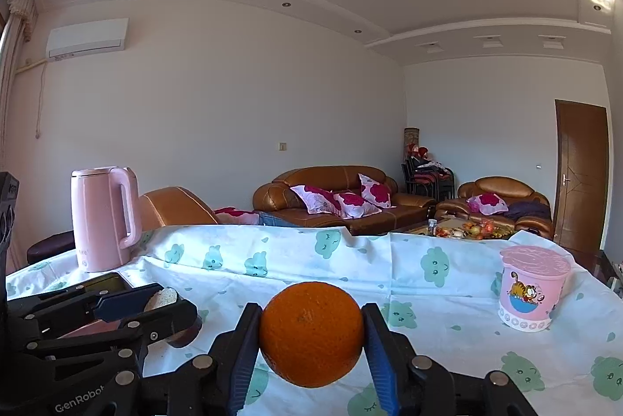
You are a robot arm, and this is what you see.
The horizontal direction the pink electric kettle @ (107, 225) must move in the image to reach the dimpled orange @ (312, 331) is right.
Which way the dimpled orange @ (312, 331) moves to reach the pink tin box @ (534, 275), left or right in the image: right.
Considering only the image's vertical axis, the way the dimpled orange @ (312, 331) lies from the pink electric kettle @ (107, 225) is down.
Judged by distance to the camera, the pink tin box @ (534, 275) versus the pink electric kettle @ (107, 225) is closer.
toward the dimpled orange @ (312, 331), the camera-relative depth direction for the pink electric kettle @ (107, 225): closer
